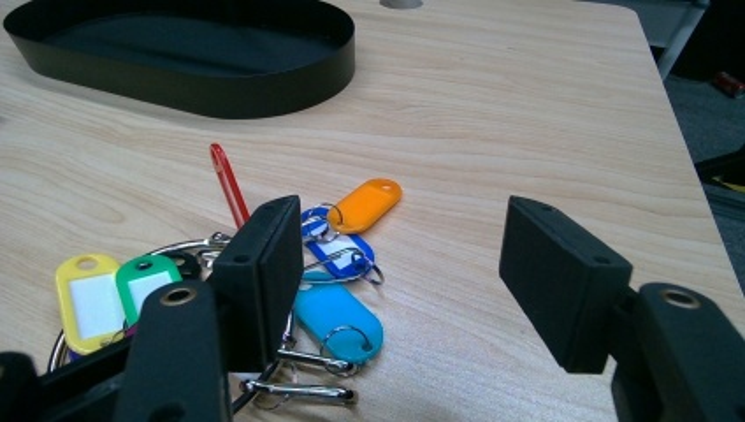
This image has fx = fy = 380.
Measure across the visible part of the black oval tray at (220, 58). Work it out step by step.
True size ≈ 24.7 cm
Edge pixels: (25, 58), (354, 58)
Size in the image = 354 - 25 = 329 px
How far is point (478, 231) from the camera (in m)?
0.186
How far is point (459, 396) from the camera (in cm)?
13.1
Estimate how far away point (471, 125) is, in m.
0.252
